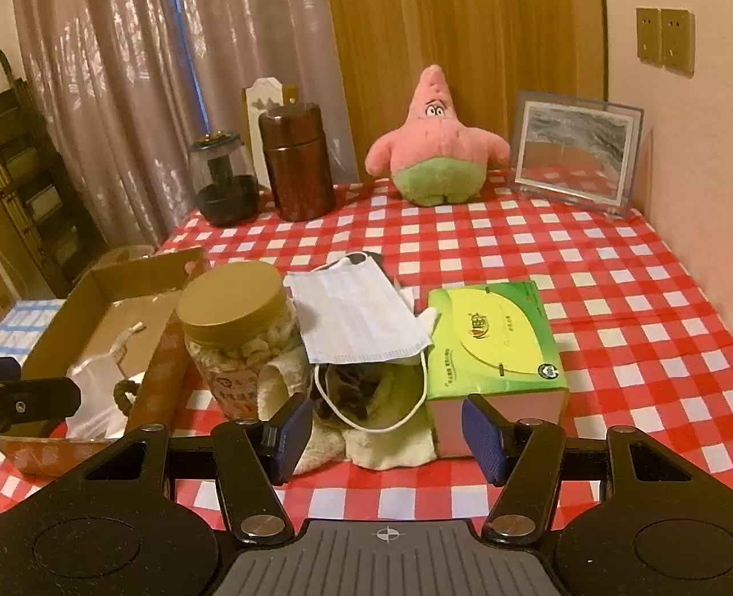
So how far away from us is the surface at (307,97) in this picture?
Roughly 62.2 in.
So how far away from us is the surface at (378,450) in this picture?
Roughly 13.1 in.
So how far away from us is the surface at (492,330) in this picture?
Roughly 12.4 in.
So how far away from us is the surface at (589,208) in this picture?
Roughly 24.0 in.
